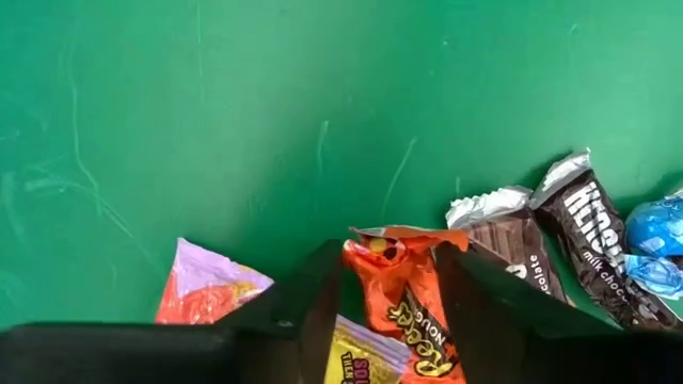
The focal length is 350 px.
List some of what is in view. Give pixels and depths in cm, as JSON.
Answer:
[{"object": "blue sweet", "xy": [652, 230], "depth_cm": 12.0}, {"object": "purple-red wrapper", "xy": [203, 293], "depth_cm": 10.8}, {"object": "orange wrapped sweet", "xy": [403, 304], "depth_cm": 9.8}]

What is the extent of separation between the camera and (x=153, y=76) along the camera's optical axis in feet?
0.351

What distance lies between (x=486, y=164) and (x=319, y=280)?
0.082m

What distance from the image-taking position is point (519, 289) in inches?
2.75

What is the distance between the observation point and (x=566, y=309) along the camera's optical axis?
6.2 centimetres

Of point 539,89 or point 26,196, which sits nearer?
point 26,196

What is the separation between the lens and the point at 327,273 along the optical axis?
0.079 m

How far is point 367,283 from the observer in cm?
9.5

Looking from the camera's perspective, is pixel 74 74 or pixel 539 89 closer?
pixel 74 74

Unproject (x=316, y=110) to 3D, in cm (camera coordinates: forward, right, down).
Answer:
(11.5, -0.9, -2.8)

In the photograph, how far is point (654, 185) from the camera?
137mm

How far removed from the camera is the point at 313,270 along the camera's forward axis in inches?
3.15

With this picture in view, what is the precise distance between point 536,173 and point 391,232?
0.069 metres

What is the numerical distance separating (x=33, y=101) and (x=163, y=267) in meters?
0.062

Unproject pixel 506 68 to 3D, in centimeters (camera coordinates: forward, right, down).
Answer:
(12.5, 5.9, -4.6)

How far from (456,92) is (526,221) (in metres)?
0.051

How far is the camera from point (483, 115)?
0.408 ft
